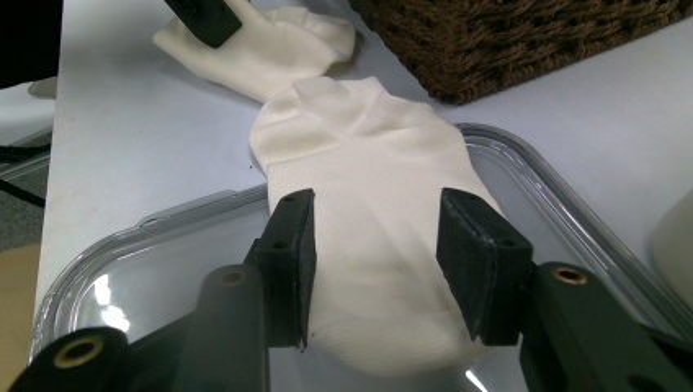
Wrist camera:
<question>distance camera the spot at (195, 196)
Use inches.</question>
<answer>6.2 in</answer>
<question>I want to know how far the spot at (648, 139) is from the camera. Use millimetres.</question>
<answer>155 mm</answer>
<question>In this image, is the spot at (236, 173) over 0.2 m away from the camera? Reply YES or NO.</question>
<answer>NO</answer>
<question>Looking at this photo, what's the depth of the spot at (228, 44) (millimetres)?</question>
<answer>190 mm</answer>
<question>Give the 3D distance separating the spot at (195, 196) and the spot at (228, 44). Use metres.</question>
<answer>0.088 m</answer>
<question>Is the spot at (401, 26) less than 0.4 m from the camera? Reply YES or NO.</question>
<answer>YES</answer>
